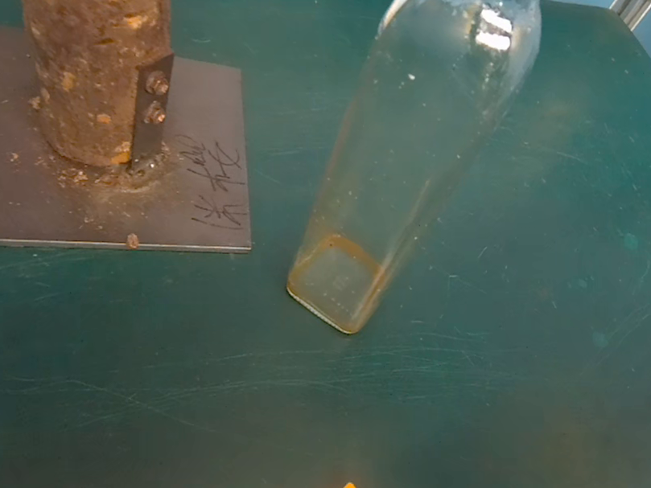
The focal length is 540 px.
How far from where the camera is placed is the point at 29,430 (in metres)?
0.27

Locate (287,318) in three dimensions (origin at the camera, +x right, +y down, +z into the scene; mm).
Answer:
(-18, 40, 321)

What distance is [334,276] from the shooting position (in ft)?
0.95

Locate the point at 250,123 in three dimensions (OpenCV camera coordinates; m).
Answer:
(-0.045, -0.075, 0.384)

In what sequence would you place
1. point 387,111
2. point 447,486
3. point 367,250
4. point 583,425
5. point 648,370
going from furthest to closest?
point 648,370, point 583,425, point 447,486, point 367,250, point 387,111

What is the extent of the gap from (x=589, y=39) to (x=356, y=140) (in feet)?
1.60

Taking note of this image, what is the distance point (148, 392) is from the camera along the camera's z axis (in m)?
0.29

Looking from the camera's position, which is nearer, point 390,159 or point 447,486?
point 390,159

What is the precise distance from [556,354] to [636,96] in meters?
0.35

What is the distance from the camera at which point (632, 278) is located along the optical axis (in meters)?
0.41

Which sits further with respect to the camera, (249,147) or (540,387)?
(249,147)

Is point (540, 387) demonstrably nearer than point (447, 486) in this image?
No

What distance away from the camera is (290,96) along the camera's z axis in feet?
1.33

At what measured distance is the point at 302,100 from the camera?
405 millimetres

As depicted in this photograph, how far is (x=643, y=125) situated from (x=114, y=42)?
19.66 inches

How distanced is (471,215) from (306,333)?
0.504 feet

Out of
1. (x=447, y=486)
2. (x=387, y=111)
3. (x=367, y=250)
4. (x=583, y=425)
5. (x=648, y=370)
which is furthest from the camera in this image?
(x=648, y=370)

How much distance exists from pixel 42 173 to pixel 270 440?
0.588ft

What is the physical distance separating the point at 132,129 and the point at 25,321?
9.9 centimetres

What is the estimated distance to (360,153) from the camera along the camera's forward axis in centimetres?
22.5

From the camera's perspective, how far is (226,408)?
292 mm

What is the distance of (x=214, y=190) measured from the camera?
13.72 inches

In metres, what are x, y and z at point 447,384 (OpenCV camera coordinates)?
(0.075, 0.081, 0.323)
